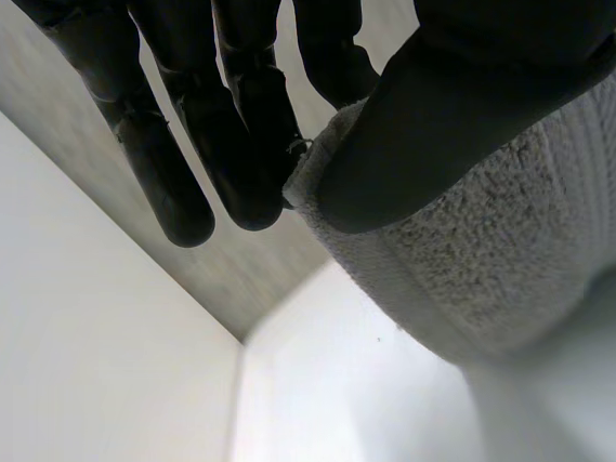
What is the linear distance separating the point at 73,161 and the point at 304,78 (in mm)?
388

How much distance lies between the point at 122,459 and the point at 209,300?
0.367m

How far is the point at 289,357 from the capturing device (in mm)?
537

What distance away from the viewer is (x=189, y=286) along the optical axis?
719mm

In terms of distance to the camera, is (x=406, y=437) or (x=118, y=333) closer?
(x=406, y=437)

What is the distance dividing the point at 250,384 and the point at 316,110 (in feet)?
1.389

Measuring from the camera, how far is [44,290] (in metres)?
0.453

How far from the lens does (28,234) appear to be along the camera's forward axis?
0.496 metres

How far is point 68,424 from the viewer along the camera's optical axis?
357 millimetres

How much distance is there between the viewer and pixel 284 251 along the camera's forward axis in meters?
0.721

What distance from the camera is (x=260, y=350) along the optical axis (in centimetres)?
63.6

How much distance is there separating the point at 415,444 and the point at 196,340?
40.6 centimetres

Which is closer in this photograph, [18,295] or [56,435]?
[56,435]

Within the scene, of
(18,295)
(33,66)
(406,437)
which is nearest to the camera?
(406,437)

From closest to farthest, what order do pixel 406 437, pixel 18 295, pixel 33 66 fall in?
pixel 406 437, pixel 18 295, pixel 33 66

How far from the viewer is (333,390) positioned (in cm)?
40.3

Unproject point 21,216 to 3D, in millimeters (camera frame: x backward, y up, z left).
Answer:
(-507, 17, 345)

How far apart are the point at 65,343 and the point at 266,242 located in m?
0.354

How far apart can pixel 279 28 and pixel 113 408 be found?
0.559m

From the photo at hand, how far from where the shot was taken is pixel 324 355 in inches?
18.57

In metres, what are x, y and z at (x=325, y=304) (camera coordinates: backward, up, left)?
(-0.585, -0.101, -0.024)

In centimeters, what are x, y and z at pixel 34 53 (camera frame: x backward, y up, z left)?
(-62.9, 26.5, 40.9)

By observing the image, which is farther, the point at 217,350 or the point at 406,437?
the point at 217,350
